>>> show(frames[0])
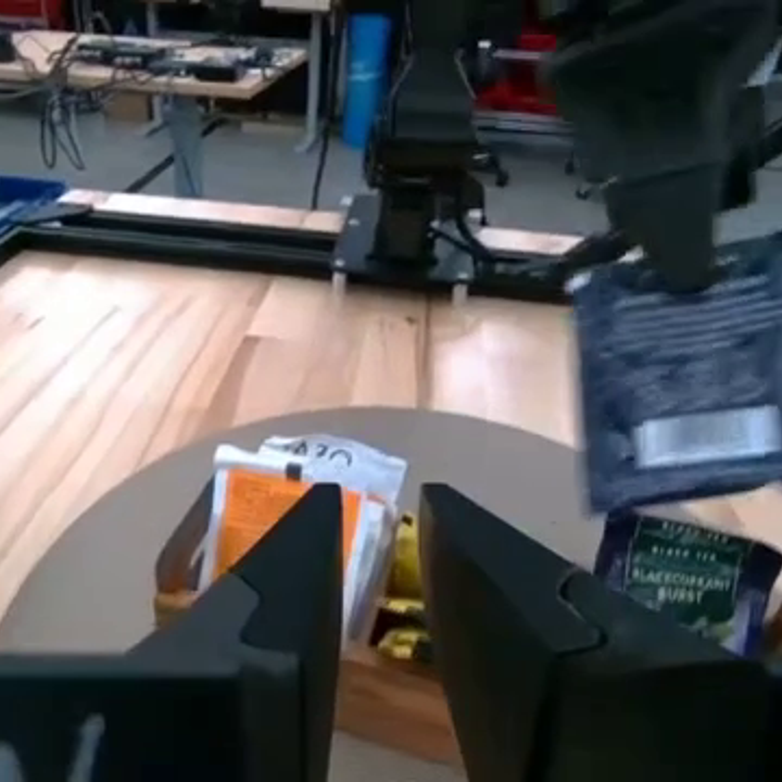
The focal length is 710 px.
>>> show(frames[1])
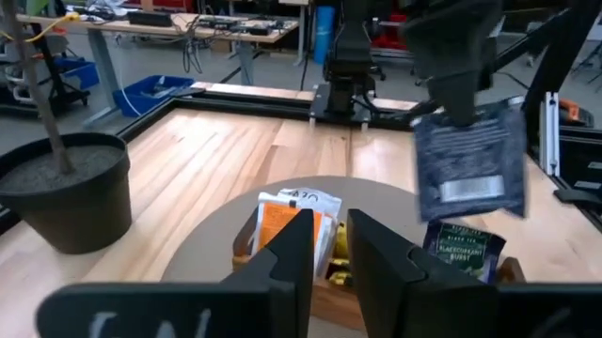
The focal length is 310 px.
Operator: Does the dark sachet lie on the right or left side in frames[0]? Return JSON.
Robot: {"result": "right"}
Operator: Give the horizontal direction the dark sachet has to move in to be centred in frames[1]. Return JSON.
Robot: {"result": "left"}
